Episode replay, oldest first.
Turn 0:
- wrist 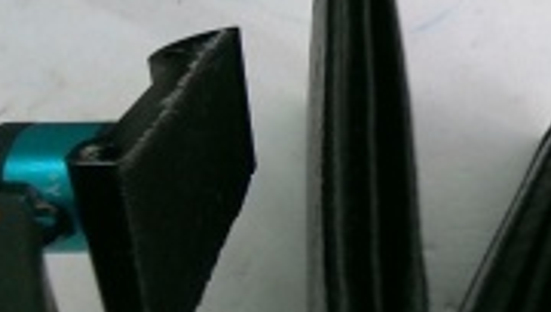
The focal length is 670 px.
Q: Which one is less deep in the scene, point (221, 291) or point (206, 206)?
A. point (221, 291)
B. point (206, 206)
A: B.
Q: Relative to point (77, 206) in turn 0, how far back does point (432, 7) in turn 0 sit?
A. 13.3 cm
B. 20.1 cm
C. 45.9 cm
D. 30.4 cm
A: A.
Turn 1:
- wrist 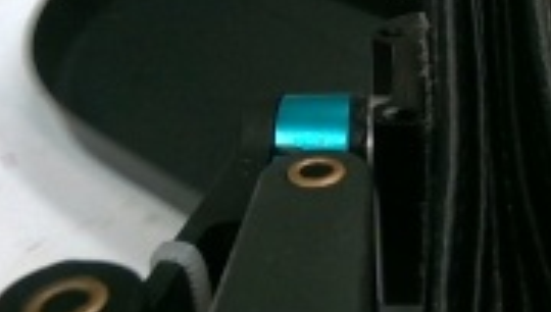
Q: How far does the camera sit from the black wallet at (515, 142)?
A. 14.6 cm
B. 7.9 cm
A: B.
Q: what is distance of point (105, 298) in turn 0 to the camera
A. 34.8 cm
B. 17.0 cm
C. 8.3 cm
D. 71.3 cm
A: C.
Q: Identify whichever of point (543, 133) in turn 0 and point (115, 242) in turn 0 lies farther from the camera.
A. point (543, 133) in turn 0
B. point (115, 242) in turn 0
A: A.
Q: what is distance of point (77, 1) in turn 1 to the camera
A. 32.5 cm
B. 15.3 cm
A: A.
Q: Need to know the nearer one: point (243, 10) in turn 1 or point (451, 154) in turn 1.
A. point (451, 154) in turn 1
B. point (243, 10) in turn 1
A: A.
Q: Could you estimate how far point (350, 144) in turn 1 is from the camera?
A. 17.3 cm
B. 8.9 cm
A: B.
